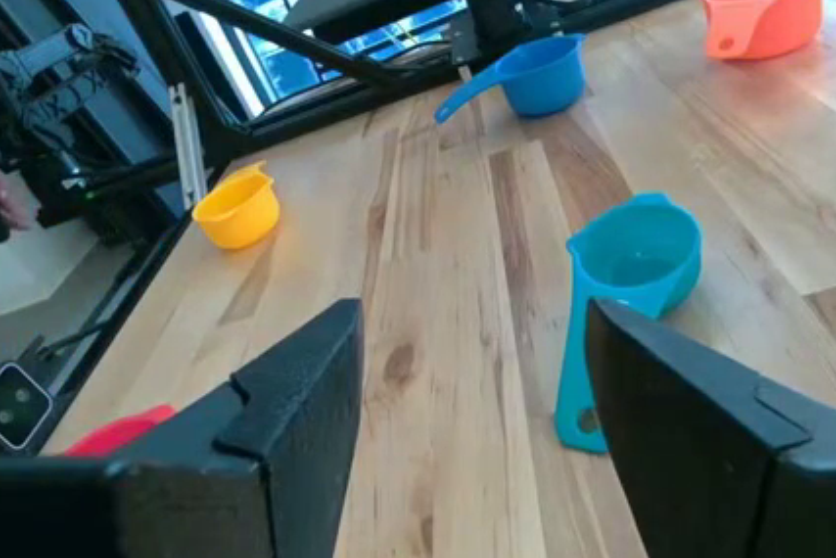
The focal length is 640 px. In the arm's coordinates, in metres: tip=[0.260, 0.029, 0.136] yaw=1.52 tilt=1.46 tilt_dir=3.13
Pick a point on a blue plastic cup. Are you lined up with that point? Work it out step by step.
Blue plastic cup: pixel (633, 249)
Going straight down, the gripper lands: below the image
Gap right in the image ≈ 0.058 m
Gap up in the image ≈ 0.194 m
Image right, in the arm's axes = (cos(yaw), sin(yaw)) = (cos(1.52), sin(1.52)) = (0.051, 0.999)
Image up, in the arm's axes = (-sin(yaw), cos(yaw)) = (-0.999, 0.051)
Move = gap right * image right + gap up * image up = 0.058 * (0.051, 0.999) + 0.194 * (-0.999, 0.051) = (-0.191, 0.068) m
Target = tip + move = (0.260, 0.029) + (-0.191, 0.068) = (0.069, 0.097) m
Distance to move = sqrt((-0.191)^2 + 0.068^2) = 0.203 m
Lined up (within 0.02 m)? 0.203 >= 0.02, so no
